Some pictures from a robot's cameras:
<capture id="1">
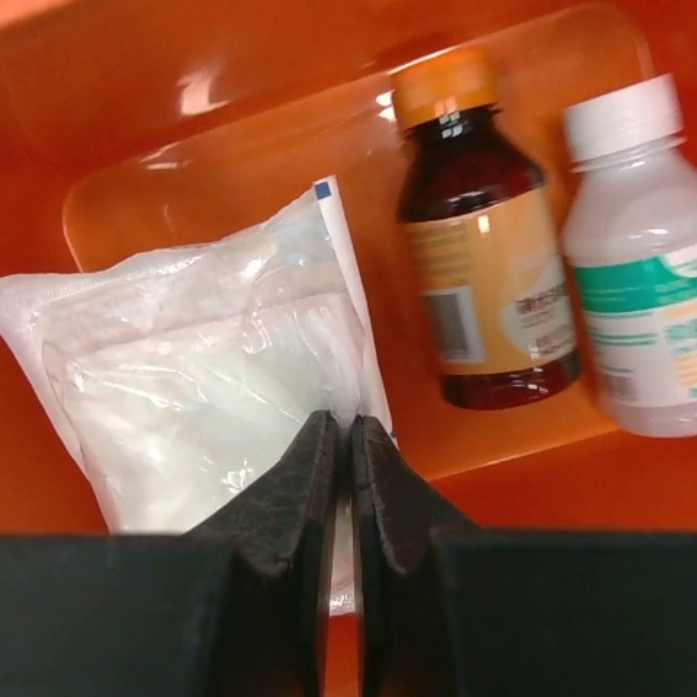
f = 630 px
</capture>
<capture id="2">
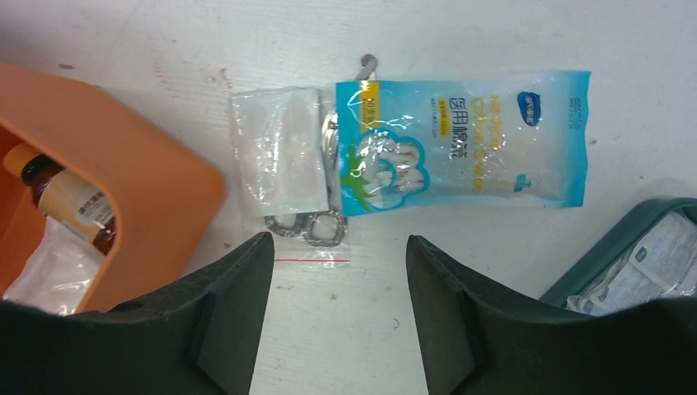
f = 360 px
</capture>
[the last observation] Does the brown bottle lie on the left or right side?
left

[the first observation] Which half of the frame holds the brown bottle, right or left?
right

